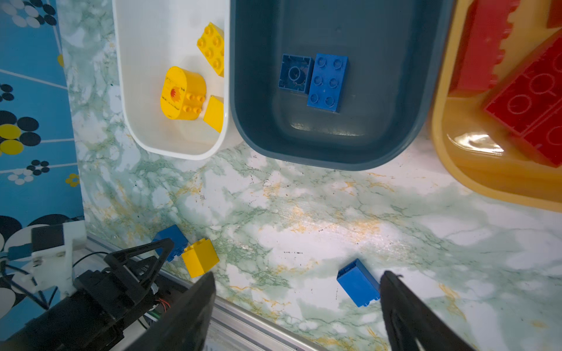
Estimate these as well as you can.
If a pan meant to centre the white rounded plastic tub seen at (x=159, y=28) went the right way but far too far, which edge of the view would the white rounded plastic tub seen at (x=159, y=28) drift toward, left or right? Format: JSON Answer: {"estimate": "right"}
Within the frame, could more equal-width items be lined up side by side to the right of the dark slate rounded plastic tub seen at (x=389, y=34) than to its left? Format: JSON Answer: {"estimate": "no"}
